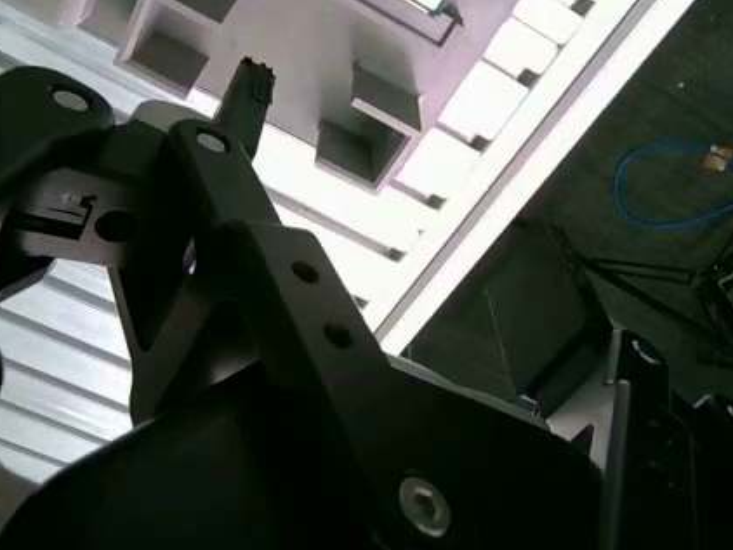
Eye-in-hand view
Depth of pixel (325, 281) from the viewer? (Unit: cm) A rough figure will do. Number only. 9
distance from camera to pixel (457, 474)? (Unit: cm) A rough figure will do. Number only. 8
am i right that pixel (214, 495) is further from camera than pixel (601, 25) No
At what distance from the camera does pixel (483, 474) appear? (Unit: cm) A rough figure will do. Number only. 8
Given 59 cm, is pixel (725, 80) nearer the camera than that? No
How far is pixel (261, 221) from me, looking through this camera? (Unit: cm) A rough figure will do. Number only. 10
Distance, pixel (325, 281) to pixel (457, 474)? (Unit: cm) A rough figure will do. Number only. 3
